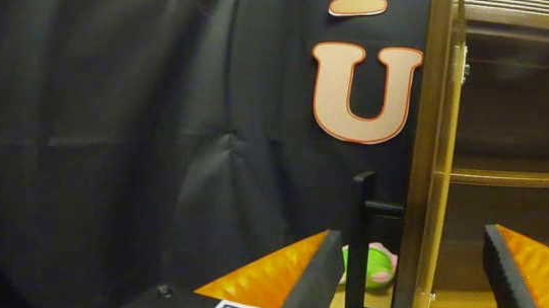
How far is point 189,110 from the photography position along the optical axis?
32.63 inches

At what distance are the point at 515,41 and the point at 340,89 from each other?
23.36 inches

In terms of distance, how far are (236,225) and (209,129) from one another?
32.7 centimetres

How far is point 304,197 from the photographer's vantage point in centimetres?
105.0

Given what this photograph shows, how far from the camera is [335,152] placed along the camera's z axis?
947 millimetres

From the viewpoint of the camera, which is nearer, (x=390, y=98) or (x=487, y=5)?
(x=487, y=5)

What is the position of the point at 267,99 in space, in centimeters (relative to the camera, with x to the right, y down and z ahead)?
(-2.4, -18.3, 98.8)

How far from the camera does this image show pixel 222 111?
91.7cm

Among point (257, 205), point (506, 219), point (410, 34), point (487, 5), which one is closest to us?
point (487, 5)

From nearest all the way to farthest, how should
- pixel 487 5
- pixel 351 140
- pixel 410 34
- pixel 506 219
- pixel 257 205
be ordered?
pixel 487 5 → pixel 506 219 → pixel 410 34 → pixel 351 140 → pixel 257 205

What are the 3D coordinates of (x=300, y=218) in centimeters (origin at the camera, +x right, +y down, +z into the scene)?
(7.5, 24.5, 108.7)

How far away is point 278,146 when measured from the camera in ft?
3.424

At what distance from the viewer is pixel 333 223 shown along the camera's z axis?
40.60 inches

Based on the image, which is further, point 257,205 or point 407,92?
point 257,205

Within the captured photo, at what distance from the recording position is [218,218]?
0.920 m

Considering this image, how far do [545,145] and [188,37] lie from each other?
94.3cm

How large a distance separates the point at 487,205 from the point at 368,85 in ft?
1.599

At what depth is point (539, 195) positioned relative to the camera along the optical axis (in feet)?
1.935

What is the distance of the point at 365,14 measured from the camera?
2.700ft

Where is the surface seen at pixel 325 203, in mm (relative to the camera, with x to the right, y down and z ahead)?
(151, 177, 1021)

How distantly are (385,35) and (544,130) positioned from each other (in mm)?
523

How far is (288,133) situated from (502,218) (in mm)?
671
